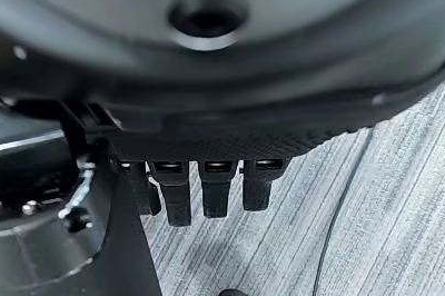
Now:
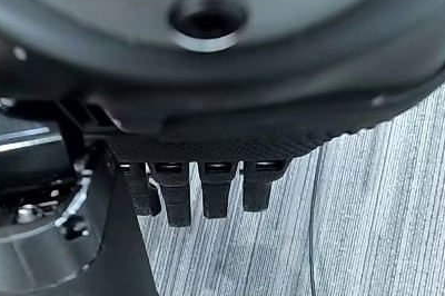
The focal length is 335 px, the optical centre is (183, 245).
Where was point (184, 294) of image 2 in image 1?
[182, 262]
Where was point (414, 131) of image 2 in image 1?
out of view
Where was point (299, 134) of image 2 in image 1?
on the gripper
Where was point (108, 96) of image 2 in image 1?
on the gripper
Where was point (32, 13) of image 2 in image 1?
on the gripper
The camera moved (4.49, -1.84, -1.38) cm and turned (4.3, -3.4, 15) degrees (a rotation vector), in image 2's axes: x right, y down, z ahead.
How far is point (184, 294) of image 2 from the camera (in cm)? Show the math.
Same point in image 1: (182, 262)
Lens distortion: small
With the camera's turn undone = (182, 262) rotated by (-4.3, 3.4, -15) degrees = (210, 284)
Disparity in x = 210 - 184 = 26 px
Pixels from centre = 210 - 183 = 27 px
Depth = (focal length * move right - pixels from centre * move ahead) / disparity = (335 * 4.49 - 27 * (-1.38)) / 26 = (1504.15 - (-37.26)) / 26 = 1541.41 / 26 = 59.3 cm
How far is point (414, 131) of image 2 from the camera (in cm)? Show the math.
Same point in image 1: out of view, so can't triangulate
Estimated depth ≈ 51.7 cm
